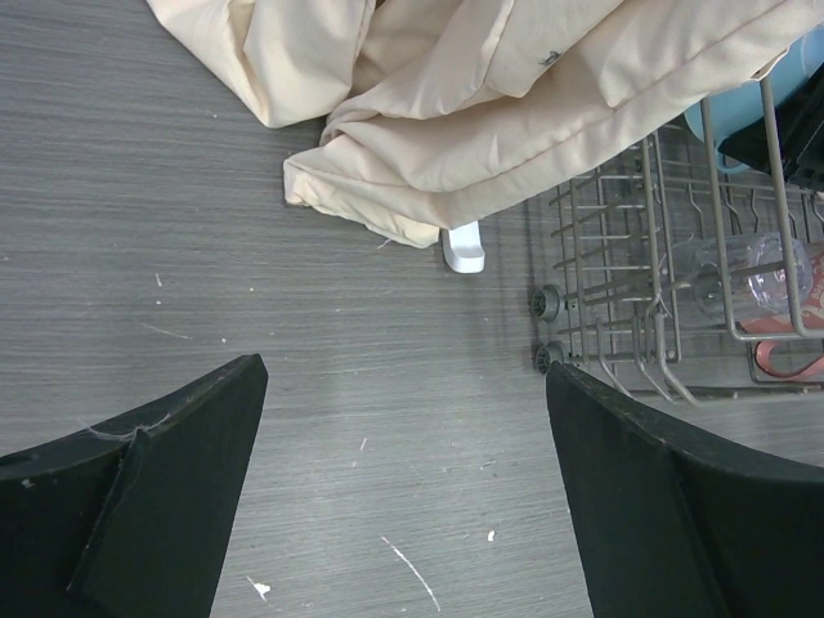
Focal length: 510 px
Does the rack at [619, 245] lie left or right of the jaws?
Answer: Right.
Along the line the hand is pointing, how far ahead of the fingertips does the rack at [619, 245] lie, in cm? Round it.
Answer: I'd say 29 cm.
